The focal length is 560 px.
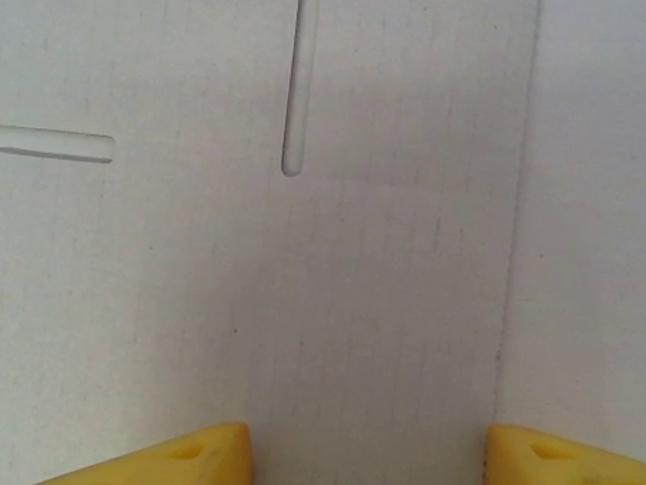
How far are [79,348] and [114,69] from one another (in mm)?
49

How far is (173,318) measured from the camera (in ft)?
0.322

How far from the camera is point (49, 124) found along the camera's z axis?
100 mm

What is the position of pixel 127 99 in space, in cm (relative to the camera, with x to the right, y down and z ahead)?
(-3.4, -2.5, 9.8)

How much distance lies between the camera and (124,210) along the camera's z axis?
99 mm

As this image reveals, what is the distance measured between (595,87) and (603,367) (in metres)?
0.046

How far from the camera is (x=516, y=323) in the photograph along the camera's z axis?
0.296 feet

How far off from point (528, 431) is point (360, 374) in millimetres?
28

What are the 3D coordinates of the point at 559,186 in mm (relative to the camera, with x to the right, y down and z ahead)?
(39, -9, 89)

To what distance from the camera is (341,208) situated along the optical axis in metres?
0.094

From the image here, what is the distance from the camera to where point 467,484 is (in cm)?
9.2

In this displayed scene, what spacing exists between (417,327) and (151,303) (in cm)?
4.6

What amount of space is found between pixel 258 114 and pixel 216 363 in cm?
4.3

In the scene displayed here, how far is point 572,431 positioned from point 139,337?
75 mm

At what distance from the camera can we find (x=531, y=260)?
0.294ft

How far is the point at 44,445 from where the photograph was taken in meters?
0.101

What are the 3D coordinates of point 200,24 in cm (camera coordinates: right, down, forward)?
(-2.1, -3.7, 9.6)

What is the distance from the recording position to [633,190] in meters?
0.087
